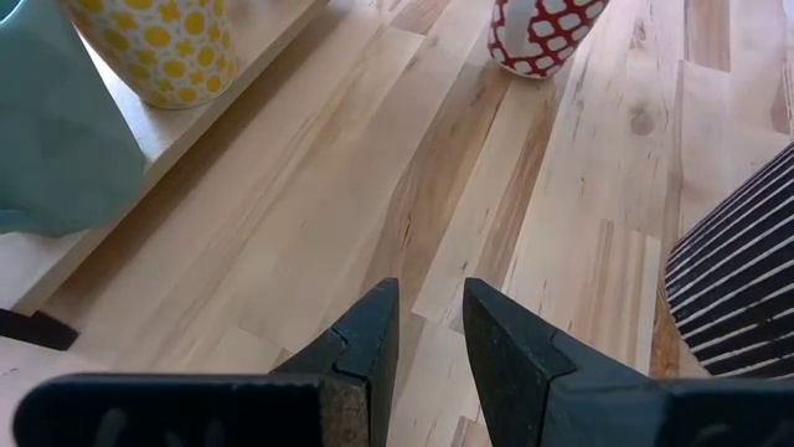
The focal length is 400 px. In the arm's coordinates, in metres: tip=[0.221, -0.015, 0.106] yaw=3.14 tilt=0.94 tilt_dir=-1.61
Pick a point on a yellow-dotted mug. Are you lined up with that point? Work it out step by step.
Yellow-dotted mug: at (161, 39)
Going straight down, the gripper lands at: (409, 392)
Gap right in the picture: about -0.128 m
Gap up in the picture: about 0.145 m
Picture right, in the arm's axes = (cos(yaw), sin(yaw)) = (cos(3.14), sin(3.14)) = (-1.000, 0.002)
Picture up, in the arm's axes = (-sin(yaw), cos(yaw)) = (-0.002, -1.000)
Move = gap right * picture right + gap up * picture up = -0.128 * (-1.000, 0.002) + 0.145 * (-0.002, -1.000) = (0.128, -0.145) m
Goal = tip + move = (0.221, -0.015) + (0.128, -0.145) = (0.349, -0.160) m
Distance to move = sqrt(0.128^2 + (-0.145)^2) = 0.193 m
Lined up (within 0.02 m)? 0.193 >= 0.02, so no
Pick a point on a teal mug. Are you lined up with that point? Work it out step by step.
Teal mug: at (72, 160)
Going straight down, the gripper lands at: (409, 392)
Gap right in the picture: about -0.150 m
Gap up in the picture: about 0.075 m
Picture right, in the arm's axes = (cos(yaw), sin(yaw)) = (cos(3.14), sin(3.14)) = (-1.000, 0.002)
Picture up, in the arm's axes = (-sin(yaw), cos(yaw)) = (-0.002, -1.000)
Move = gap right * picture right + gap up * picture up = -0.150 * (-1.000, 0.002) + 0.075 * (-0.002, -1.000) = (0.150, -0.075) m
Goal = tip + move = (0.221, -0.015) + (0.150, -0.075) = (0.371, -0.090) m
Distance to move = sqrt(0.150^2 + (-0.075)^2) = 0.168 m
Lined up (within 0.02 m)? 0.168 >= 0.02, so no
